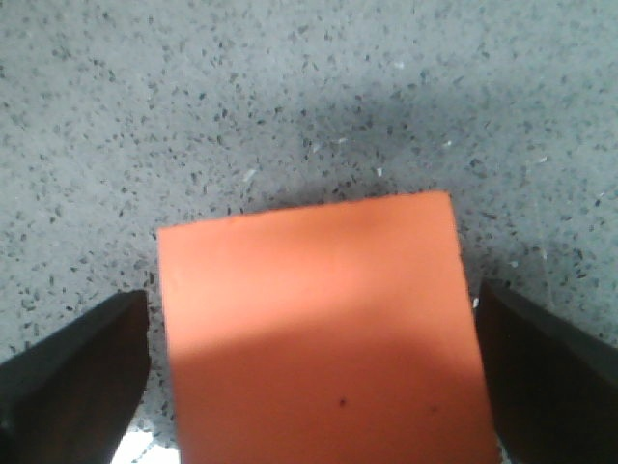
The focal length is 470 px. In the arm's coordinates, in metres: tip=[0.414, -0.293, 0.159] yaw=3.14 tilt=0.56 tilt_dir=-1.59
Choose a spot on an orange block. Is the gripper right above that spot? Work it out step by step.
Orange block: pixel (323, 345)
Spot straight below the gripper: (308, 347)
Gap right in the image ≈ 0.002 m
Gap up in the image ≈ 0.003 m
Image right, in the arm's axes = (cos(yaw), sin(yaw)) = (cos(3.14), sin(3.14)) = (-1.000, 0.002)
Image up, in the arm's axes = (-sin(yaw), cos(yaw)) = (-0.002, -1.000)
Move = gap right · image right + gap up · image up = 0.002 · (-1.000, 0.002) + 0.003 · (-0.002, -1.000) = (-0.002, -0.003) m
New position = tip + move = (0.414, -0.293) + (-0.002, -0.003) = (0.412, -0.296) m
Distance to move = √((-0.002)² + (-0.003)²) = 0.004 m
Lined up (within 0.02 m)? 0.004 < 0.02, so yes
